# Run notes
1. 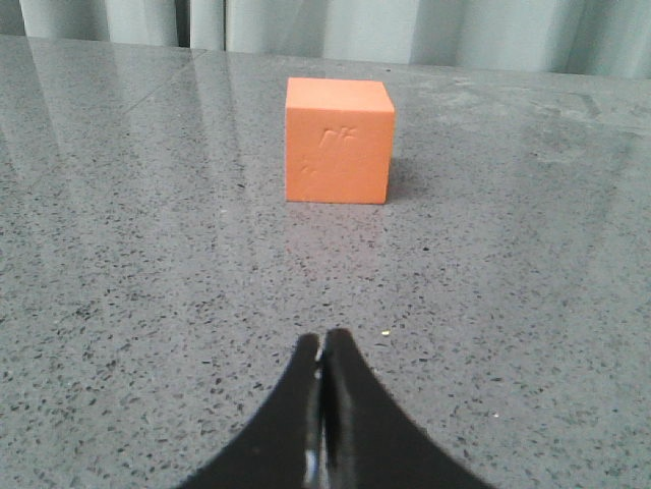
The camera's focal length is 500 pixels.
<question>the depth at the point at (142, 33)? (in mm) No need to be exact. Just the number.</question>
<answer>637</answer>
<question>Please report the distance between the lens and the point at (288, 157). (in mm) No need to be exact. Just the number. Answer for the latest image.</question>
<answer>291</answer>
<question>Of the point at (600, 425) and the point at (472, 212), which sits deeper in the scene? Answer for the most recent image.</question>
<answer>point at (472, 212)</answer>
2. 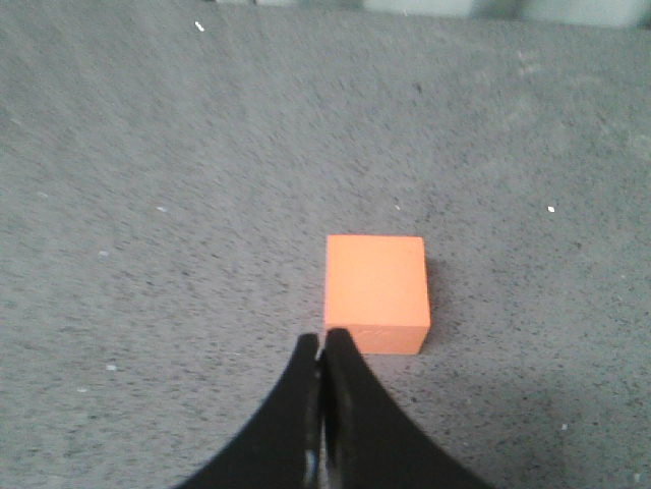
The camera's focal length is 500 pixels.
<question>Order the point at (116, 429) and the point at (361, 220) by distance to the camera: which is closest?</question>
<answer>point at (116, 429)</answer>
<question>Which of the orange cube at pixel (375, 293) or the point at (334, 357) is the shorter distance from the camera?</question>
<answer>point at (334, 357)</answer>
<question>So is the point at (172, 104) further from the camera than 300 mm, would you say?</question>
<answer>yes</answer>
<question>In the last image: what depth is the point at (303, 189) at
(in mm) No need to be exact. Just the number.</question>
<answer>415</answer>
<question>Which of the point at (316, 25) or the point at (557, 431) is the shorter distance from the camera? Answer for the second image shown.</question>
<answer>point at (557, 431)</answer>
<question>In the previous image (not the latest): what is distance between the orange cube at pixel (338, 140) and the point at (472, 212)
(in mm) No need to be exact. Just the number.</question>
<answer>95</answer>
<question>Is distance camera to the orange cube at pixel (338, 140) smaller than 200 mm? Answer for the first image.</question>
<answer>no</answer>
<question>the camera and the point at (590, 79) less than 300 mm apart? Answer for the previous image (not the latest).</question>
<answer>no</answer>
